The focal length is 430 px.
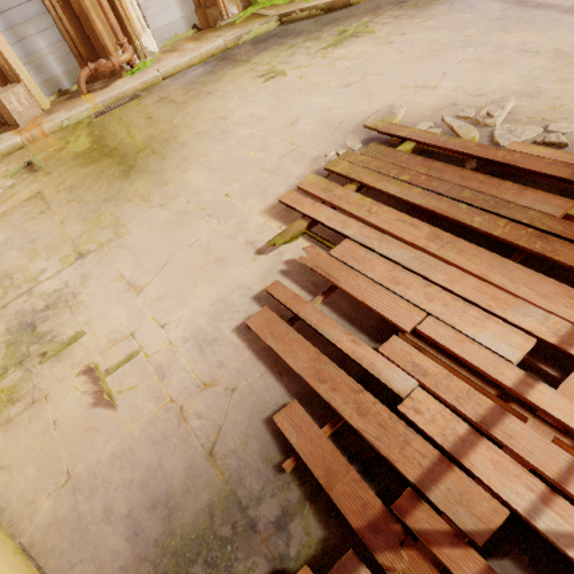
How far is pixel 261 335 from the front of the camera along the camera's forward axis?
306 cm

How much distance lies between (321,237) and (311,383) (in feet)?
4.76

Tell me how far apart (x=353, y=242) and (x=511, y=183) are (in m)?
1.30

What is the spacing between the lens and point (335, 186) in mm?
4016

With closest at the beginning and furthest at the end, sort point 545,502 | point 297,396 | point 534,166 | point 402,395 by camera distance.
point 545,502 → point 402,395 → point 297,396 → point 534,166

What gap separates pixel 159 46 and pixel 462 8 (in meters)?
6.64

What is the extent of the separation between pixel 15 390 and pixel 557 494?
3731 mm

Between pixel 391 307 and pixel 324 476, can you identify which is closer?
pixel 324 476

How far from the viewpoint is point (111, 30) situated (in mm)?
8512

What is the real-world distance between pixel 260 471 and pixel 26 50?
1016 cm

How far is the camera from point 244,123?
5.88 metres

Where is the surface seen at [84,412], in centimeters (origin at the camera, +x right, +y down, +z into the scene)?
(-149, 92, 309)

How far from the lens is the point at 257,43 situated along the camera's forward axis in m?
8.42

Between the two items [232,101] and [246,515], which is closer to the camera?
[246,515]

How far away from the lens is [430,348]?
8.65ft

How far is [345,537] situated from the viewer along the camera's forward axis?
2141 mm

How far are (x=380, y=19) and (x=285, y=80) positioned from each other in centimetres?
228

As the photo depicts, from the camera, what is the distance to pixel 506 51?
17.1 feet

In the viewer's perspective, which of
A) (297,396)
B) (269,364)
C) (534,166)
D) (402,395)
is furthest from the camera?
(534,166)

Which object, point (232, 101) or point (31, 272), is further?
point (232, 101)

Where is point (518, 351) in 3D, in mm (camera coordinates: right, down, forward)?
(1270, 351, 2443)

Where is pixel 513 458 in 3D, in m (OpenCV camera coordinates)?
(1.07, 0.81, 2.13)

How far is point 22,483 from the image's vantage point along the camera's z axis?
9.25 feet
